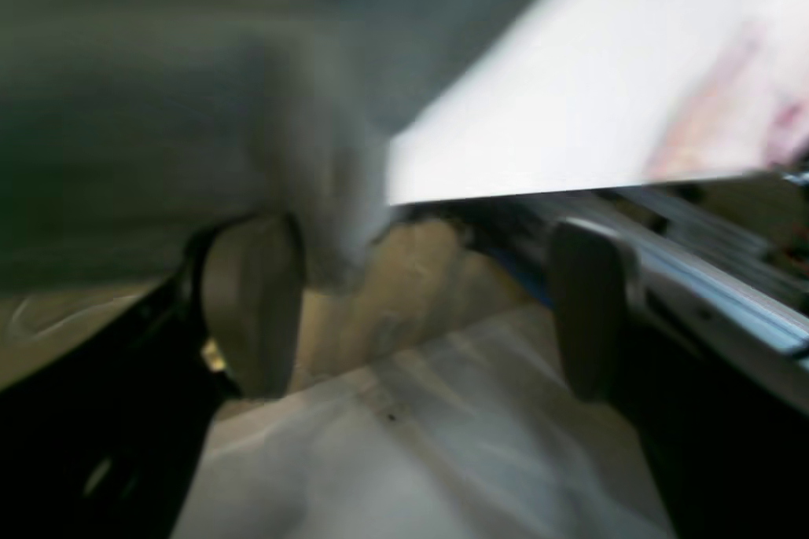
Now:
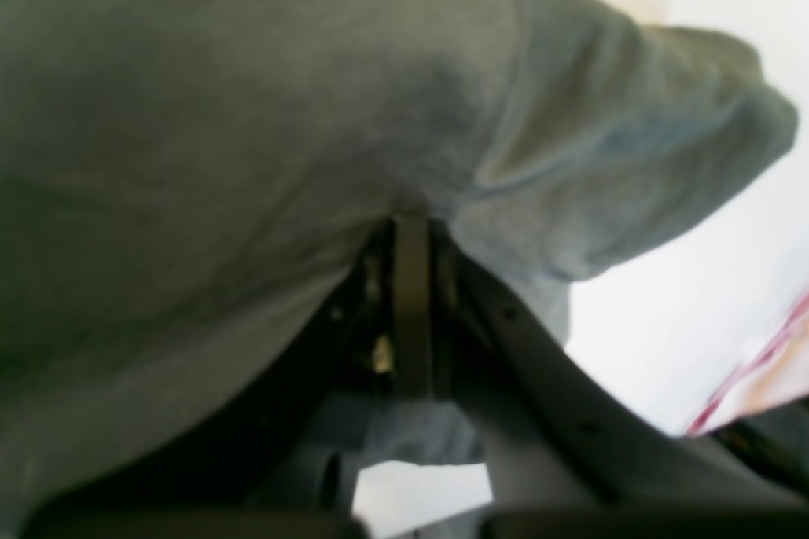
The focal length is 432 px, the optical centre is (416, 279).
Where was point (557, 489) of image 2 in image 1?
on the gripper
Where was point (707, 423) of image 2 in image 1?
[667, 155]
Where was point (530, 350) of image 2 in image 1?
on the gripper
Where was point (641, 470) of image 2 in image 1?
on the gripper
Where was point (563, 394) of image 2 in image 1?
on the gripper
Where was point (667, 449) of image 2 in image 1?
on the gripper
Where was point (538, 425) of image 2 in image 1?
on the gripper
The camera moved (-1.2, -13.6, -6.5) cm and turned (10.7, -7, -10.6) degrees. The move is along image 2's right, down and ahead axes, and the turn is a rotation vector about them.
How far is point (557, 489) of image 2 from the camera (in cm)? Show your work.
Same point in image 1: it moves with the camera, so can't triangulate
Estimated depth ≈ 5.9 cm
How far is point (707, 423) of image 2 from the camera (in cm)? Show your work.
Same point in image 1: (667, 155)
Lens distortion: small
Without the rotation = (667, 155) rotated by (-10.7, 7, 10.6) degrees = (748, 287)
Parallax in y = 287 - 423 = -136 px
Pixels from centre = 287 - 279 = 8 px
Depth = (focal length * move down - pixels from centre * move ahead) / parallax = (432 * (-13.6) - 8 * (-6.5)) / (-136) = (-5875.2 - (-52)) / (-136) = -5823.2 / (-136) = 42.8 cm
